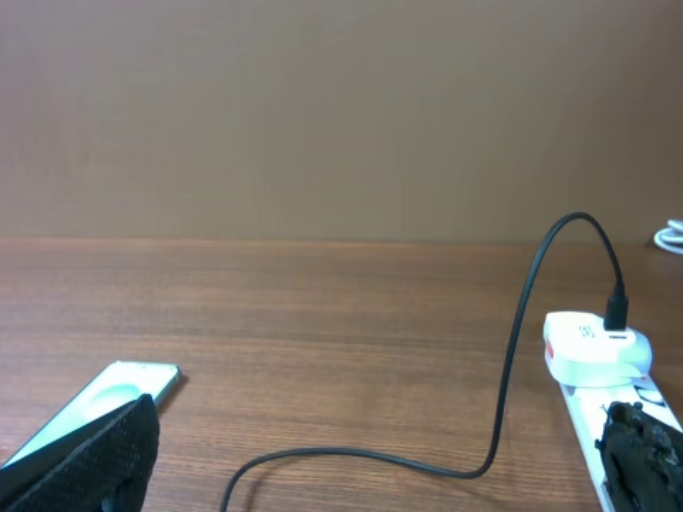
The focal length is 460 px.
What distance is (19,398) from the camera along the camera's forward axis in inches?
15.62

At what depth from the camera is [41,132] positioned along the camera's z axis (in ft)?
2.16

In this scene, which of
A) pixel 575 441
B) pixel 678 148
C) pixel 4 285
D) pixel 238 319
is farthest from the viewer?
pixel 4 285

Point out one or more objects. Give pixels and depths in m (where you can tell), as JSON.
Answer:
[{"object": "cable", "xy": [511, 354]}, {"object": "socket", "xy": [598, 349], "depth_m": 0.310}]

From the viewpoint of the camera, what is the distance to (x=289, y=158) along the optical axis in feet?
2.03

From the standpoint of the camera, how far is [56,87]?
62.7cm

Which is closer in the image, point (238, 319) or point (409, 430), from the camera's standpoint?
point (409, 430)

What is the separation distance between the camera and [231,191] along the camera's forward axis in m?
0.65

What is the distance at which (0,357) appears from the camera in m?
0.45

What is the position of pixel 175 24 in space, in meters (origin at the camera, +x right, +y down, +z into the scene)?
(-0.197, -0.277, 0.567)

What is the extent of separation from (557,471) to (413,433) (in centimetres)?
9.8

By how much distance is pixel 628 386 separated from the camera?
0.31 meters

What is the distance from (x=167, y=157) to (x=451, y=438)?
1.712ft

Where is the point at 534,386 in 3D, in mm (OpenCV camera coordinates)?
(156, 105, 360)

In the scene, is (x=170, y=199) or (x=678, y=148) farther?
(x=170, y=199)

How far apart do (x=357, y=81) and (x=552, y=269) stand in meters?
0.33

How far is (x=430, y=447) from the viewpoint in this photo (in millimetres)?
316

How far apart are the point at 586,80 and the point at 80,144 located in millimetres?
661
